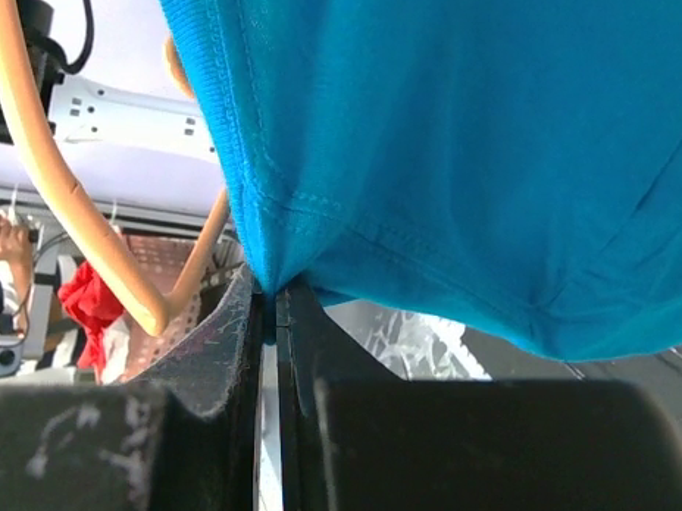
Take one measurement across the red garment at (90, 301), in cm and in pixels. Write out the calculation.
Physical span ≈ 15.5 cm
Edge pixels: (80, 266), (105, 353)
Apparent span = √((105 - 80)² + (353 - 266)²) = 91 px
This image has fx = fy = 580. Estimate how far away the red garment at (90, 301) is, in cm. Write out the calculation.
Depth = focal length × physical span / apparent span = 580 × 15.5 / 91 = 98.8 cm
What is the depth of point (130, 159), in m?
0.848
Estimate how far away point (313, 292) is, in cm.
12.1
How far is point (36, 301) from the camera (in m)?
0.840
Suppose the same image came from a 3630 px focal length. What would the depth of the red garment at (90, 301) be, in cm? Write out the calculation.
Depth = focal length × physical span / apparent span = 3630 × 15.5 / 91 = 618.3 cm
